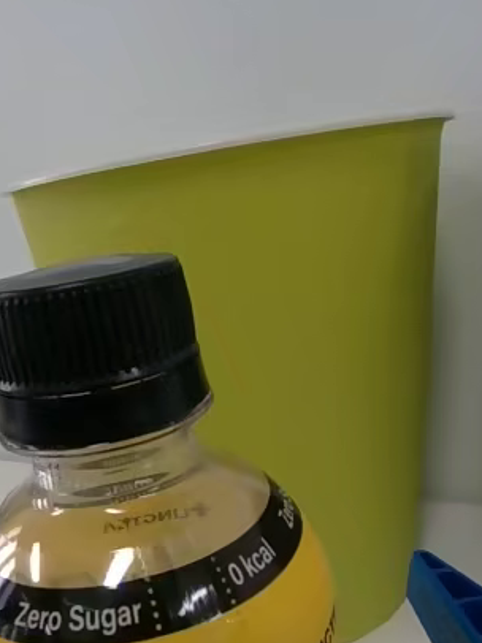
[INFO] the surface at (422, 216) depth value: 27 cm
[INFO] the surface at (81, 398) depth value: 10 cm
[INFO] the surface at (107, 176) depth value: 22 cm
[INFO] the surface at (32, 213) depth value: 25 cm
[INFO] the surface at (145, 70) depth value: 40 cm
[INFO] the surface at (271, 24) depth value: 37 cm
